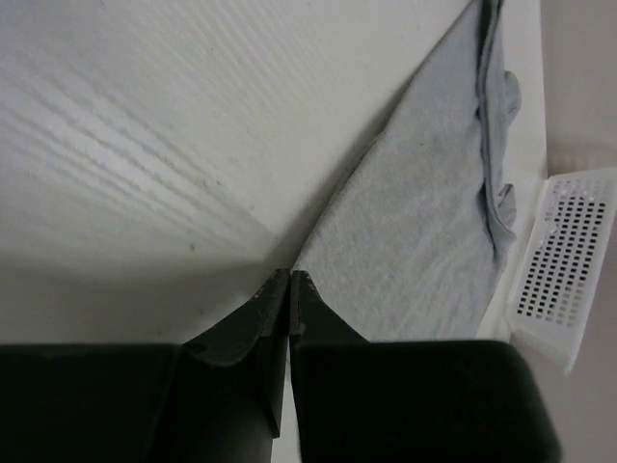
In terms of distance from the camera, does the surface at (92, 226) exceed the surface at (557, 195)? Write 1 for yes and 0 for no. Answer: 0
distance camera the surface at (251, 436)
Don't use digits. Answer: seven centimetres
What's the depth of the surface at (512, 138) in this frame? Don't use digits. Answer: forty-three centimetres
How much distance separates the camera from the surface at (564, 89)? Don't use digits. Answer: fifty-two centimetres
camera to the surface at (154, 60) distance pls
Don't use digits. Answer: ten centimetres
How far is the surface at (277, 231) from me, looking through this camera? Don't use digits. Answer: sixteen centimetres
